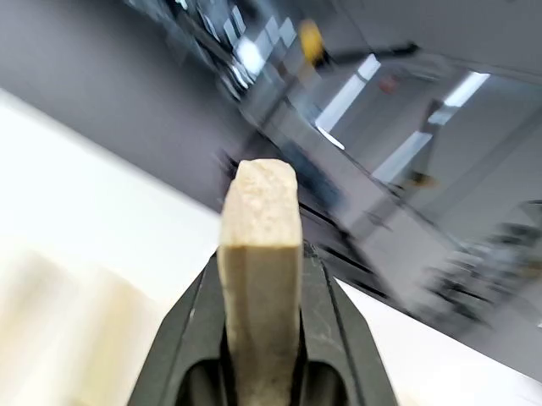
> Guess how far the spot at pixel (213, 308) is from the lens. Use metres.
Around 0.06 metres
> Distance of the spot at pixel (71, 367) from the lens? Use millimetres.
Around 177 millimetres
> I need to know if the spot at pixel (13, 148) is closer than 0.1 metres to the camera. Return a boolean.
False
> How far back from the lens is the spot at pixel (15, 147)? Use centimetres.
Around 27 centimetres
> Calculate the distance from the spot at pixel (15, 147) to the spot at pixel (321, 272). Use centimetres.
Around 37 centimetres
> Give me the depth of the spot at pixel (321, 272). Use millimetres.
Around 72 millimetres
